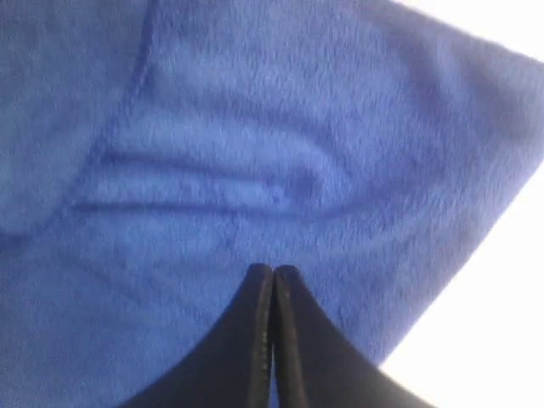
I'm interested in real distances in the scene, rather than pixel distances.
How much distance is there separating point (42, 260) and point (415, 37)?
0.604 ft

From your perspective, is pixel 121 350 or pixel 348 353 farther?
pixel 121 350

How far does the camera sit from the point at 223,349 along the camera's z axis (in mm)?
75

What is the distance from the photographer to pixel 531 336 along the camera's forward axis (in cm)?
18.1

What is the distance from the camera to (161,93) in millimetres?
179

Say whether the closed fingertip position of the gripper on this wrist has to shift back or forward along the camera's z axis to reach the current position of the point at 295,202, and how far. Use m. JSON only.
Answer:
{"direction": "forward", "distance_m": 0.059}

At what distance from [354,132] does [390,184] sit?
0.03 metres

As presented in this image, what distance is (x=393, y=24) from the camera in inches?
6.78

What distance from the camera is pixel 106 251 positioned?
0.18 meters

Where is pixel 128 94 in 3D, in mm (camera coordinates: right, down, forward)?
(-61, -40, 180)

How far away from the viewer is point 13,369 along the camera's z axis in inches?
7.33

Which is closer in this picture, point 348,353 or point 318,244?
point 348,353

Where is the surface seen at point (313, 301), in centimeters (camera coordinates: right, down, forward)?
(0.9, 2.6, 9.5)

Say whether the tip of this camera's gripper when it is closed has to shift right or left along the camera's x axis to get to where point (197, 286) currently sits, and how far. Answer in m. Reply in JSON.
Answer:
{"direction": "left", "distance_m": 0.032}

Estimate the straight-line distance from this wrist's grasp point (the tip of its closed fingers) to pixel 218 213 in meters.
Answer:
0.07

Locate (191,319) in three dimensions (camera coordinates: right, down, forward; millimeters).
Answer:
(-35, 58, 187)

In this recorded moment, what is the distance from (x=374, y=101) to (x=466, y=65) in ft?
0.13

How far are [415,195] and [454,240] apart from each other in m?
0.03

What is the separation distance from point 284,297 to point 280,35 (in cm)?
11.9

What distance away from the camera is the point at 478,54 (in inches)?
6.73

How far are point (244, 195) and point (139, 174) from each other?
46 millimetres

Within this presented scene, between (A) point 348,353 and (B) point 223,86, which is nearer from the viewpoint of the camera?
(A) point 348,353

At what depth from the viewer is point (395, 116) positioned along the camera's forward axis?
175 mm

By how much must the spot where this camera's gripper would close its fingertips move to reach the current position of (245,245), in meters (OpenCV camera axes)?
(-0.011, -0.007, 0.062)

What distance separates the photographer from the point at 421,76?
6.81 inches
